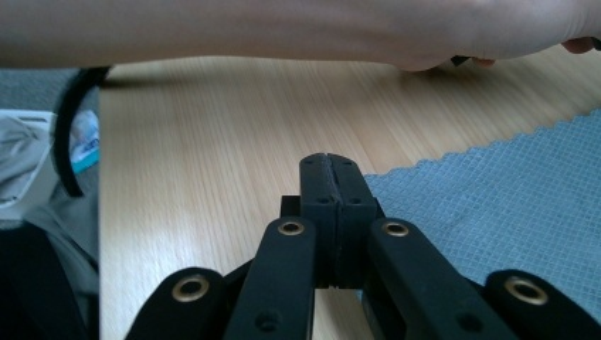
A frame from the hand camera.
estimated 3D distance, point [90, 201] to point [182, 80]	10.1cm
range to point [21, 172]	79.1cm
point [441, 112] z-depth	18.4cm
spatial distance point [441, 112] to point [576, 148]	7.8cm
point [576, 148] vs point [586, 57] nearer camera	point [576, 148]
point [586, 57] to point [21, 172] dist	109.1cm
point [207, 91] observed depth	17.9cm
